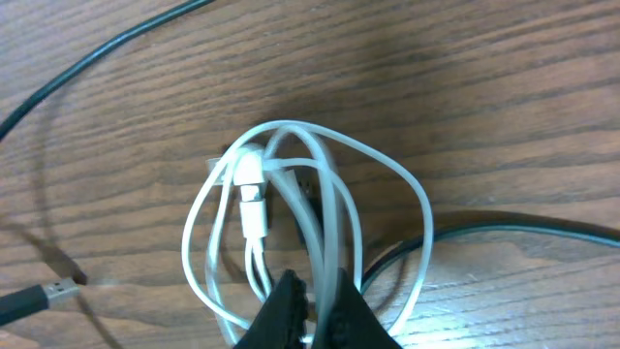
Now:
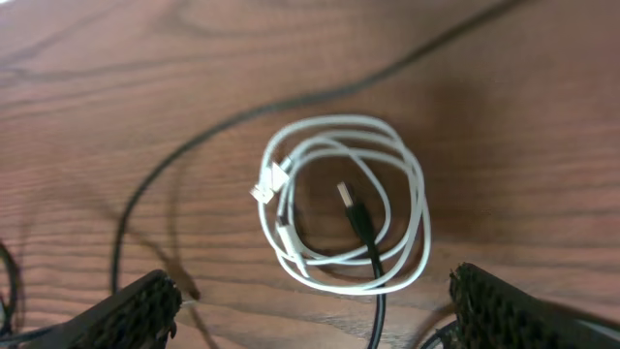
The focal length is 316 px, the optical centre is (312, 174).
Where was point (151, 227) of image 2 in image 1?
[16, 205]
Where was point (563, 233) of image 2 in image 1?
[507, 127]
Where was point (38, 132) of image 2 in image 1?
out of view
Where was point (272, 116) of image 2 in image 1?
[147, 37]
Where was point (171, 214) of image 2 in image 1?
[40, 185]
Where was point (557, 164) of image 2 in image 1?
[496, 44]
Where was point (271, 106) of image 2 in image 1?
[143, 23]
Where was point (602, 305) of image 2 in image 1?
[550, 203]
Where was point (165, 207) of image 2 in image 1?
[30, 178]
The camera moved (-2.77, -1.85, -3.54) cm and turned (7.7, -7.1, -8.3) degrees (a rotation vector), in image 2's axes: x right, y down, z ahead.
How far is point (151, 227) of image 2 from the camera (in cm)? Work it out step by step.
Same point in image 1: (16, 205)
Lens distortion: small
Corrected for the turn = (16, 205) rotated by (-7.7, 7.1, 8.3) degrees = (75, 206)
Parallax in x = 75 − 151 = -76 px
Pixels from centre = 75 − 312 = -237 px
Depth = (focal length × move right − pixels from centre × move ahead) / parallax = (316 × (-2.77) − (-237) × (-3.54)) / (-76) = (-875.32 − 838.98) / (-76) = -1714.3 / (-76) = 22.6 cm
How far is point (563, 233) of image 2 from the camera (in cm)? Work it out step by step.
Same point in image 1: (507, 127)
Lens distortion: small
Corrected for the turn = (507, 127) rotated by (-7.7, 7.1, 8.3) degrees = (567, 201)
Parallax in y = 201 − 233 = -32 px
Pixels from centre = 201 − 174 = 27 px
Depth = (focal length × move down − pixels from centre × move ahead) / parallax = (316 × (-1.85) − 27 × (-3.54)) / (-32) = (-584.6 − (-95.58)) / (-32) = -489.02 / (-32) = 15.3 cm
